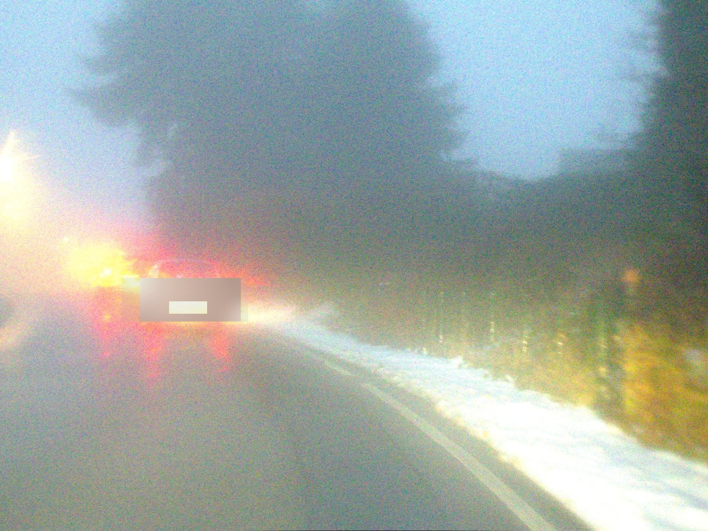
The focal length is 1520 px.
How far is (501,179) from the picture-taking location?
3279 centimetres

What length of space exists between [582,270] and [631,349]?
29.8 feet

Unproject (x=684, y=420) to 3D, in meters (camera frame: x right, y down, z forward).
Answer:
(2.43, 1.13, 11.14)

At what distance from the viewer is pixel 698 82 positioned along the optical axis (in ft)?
41.4

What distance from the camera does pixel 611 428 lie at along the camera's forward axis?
40.2ft

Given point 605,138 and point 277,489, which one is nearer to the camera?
point 277,489

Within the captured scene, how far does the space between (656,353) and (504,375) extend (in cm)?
497

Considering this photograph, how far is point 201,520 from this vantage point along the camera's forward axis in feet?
27.8

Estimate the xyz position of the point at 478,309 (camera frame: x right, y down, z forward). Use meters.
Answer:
(1.60, 0.57, 19.50)

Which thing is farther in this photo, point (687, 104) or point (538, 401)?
point (538, 401)

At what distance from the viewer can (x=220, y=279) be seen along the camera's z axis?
94.3 ft

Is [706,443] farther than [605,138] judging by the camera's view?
No

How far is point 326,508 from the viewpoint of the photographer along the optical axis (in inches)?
343

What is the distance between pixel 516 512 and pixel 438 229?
24271mm

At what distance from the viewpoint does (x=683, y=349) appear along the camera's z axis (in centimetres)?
1101

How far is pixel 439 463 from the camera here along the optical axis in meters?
10.7

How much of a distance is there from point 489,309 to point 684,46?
6707 mm

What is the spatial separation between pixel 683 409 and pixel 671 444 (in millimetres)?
288

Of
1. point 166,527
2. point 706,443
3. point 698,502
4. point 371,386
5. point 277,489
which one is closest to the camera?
point 166,527

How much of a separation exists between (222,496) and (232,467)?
1279 millimetres

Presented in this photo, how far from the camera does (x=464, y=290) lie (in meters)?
22.8

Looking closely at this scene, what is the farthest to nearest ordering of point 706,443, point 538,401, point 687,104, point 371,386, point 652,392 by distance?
1. point 371,386
2. point 538,401
3. point 687,104
4. point 652,392
5. point 706,443

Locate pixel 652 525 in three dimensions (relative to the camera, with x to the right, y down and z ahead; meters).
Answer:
(1.56, 1.35, 7.90)
